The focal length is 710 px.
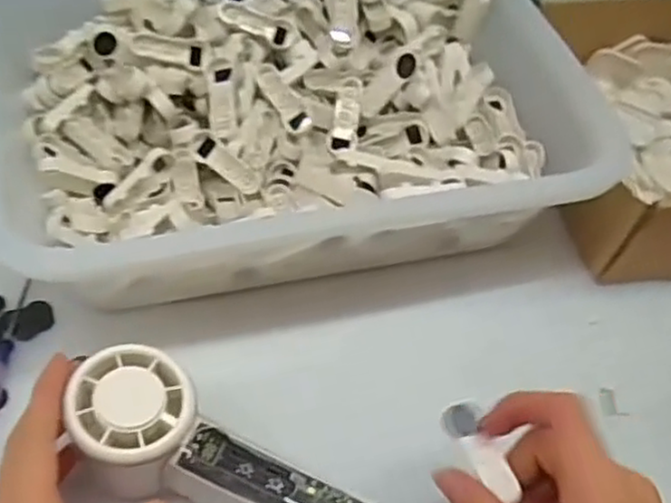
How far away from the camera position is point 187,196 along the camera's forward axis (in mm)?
429

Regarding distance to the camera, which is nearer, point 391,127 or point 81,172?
point 81,172

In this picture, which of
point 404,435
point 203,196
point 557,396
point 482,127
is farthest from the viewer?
point 482,127

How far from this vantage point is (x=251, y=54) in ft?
1.504

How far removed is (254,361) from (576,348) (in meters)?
0.186

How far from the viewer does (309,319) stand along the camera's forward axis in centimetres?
42.9

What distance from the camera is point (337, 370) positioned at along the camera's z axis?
0.409m

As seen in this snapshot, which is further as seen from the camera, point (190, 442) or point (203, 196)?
point (203, 196)

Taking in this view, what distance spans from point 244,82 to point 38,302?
184 millimetres

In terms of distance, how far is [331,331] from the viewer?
0.423 metres

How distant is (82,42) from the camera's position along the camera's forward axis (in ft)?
1.499

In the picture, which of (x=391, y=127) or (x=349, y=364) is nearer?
(x=349, y=364)

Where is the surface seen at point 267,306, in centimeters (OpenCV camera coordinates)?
(-4.2, 3.4, 43.3)

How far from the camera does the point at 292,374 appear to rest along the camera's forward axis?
1.333 ft

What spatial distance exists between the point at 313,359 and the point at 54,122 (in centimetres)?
20.9

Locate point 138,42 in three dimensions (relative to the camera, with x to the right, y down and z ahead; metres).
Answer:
(-0.125, -0.130, 0.451)

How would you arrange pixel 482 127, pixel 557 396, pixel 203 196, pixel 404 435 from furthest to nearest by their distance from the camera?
pixel 482 127
pixel 203 196
pixel 404 435
pixel 557 396

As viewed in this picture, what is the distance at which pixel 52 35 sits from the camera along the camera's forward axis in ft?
1.529

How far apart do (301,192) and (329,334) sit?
8.5cm

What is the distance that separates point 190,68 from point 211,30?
29 mm

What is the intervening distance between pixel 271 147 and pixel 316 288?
9.2 centimetres

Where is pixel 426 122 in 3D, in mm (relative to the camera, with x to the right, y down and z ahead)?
(55, -80, 464)

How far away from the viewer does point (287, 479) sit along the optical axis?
1.015 feet
